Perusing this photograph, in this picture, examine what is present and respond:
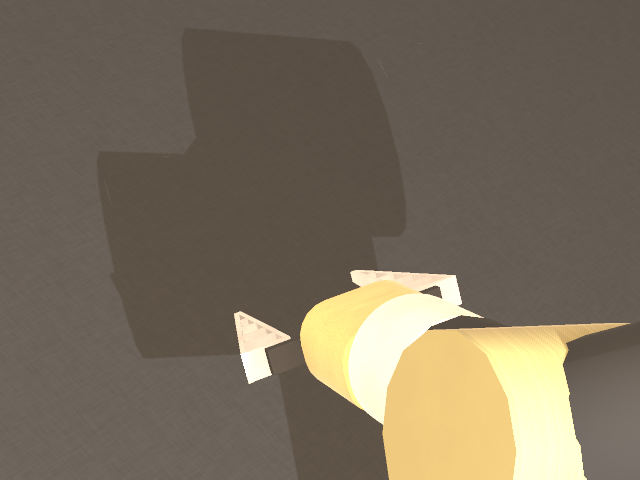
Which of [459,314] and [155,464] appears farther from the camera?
[155,464]

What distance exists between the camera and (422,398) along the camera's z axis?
22.37 inches

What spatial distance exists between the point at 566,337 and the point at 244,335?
9.76 inches

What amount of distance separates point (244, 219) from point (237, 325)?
271mm

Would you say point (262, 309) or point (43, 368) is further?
point (262, 309)

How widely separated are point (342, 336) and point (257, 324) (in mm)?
105

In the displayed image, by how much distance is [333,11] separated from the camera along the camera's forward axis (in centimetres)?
129.3

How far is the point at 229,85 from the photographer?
1161 millimetres

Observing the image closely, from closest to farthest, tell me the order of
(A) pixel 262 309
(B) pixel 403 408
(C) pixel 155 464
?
(B) pixel 403 408, (C) pixel 155 464, (A) pixel 262 309

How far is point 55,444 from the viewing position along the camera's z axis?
33.86 inches

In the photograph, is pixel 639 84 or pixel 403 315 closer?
pixel 403 315

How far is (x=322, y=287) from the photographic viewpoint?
104.3 cm

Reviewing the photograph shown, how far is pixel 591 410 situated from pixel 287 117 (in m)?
0.66

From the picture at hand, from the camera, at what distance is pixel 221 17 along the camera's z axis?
122.0cm

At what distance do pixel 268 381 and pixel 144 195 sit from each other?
0.17m

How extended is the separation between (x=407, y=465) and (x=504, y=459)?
2.48 inches

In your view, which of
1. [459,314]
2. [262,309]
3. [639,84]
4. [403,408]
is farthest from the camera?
[639,84]

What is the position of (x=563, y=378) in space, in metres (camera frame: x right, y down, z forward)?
(0.091, 0.052, 0.541)

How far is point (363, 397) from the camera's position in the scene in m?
0.67

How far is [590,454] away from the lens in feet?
1.75

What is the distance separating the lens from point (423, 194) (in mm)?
1164

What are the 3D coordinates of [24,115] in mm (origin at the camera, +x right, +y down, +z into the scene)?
(-212, -89, 1043)

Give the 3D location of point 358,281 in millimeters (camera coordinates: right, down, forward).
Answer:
(22, 24, 838)
